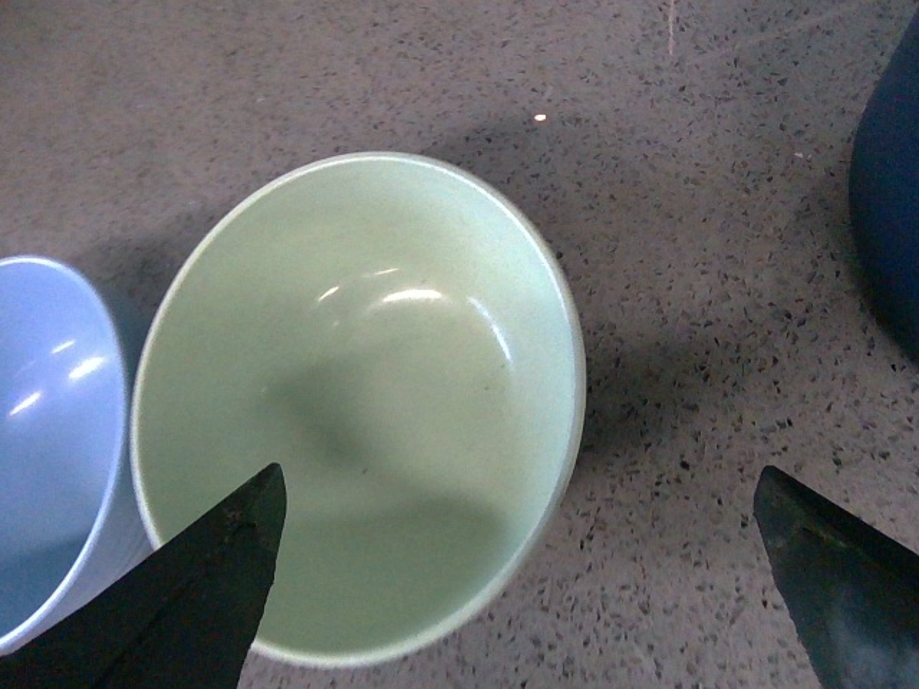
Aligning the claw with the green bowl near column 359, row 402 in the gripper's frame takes 42 mm left and 41 mm down.
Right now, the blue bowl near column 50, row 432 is 219 mm from the gripper tips.
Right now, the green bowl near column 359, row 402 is 101 mm from the gripper tips.
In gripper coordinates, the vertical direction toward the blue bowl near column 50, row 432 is down.
